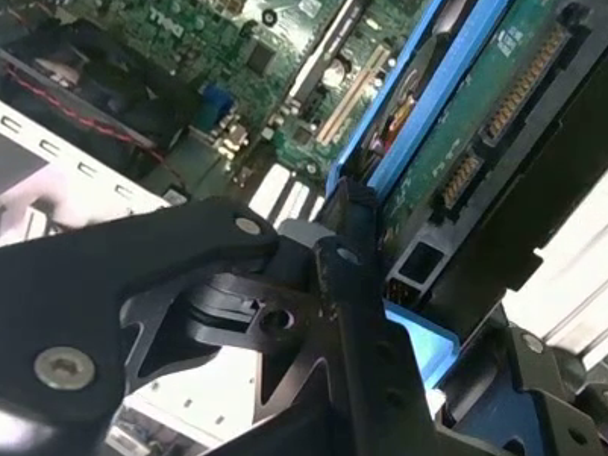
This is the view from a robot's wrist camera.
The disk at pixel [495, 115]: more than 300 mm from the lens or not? no
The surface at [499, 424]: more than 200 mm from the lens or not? no
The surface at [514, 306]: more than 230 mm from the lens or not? yes
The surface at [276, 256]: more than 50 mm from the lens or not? yes
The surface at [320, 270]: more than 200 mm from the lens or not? no
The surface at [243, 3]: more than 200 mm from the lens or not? yes
